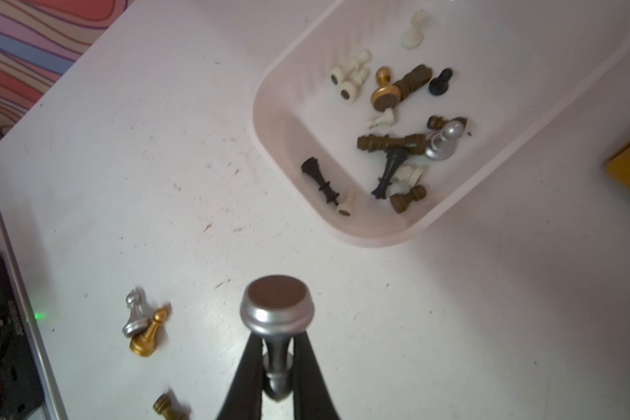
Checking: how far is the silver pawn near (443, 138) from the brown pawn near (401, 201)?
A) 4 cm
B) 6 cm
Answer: B
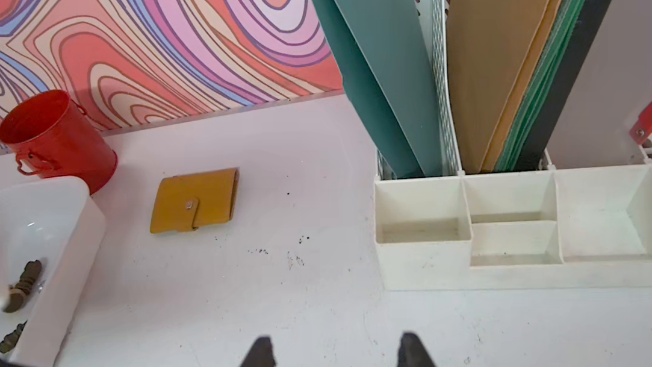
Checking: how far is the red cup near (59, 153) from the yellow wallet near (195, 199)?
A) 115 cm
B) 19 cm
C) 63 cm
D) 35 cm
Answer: B
